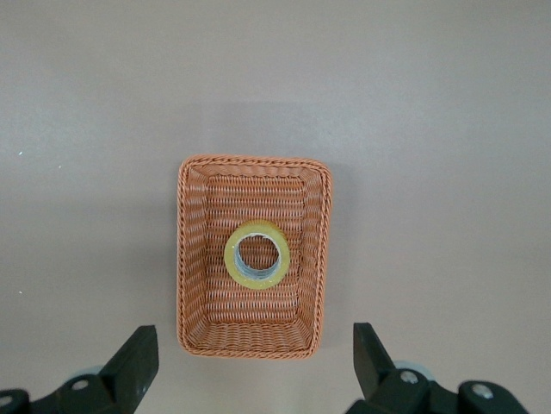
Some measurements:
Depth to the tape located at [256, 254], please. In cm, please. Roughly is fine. 60 centimeters.
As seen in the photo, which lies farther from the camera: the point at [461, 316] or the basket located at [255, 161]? The point at [461, 316].
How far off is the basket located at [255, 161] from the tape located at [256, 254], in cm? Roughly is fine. 17 centimeters.
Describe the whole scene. A rectangular brown woven basket sits on a plain pale grey surface, with a roll of yellowish tape lying inside it. Two black gripper fingers reach in from the bottom corners of the view.
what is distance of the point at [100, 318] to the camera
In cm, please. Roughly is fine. 61 centimeters.
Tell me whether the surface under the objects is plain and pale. Yes, the surface is a plain, pale grey.
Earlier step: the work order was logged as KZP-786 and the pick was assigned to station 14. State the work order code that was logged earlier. KZP-786
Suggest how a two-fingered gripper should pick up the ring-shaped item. Pinch its ring wall, one finger inside the hole.
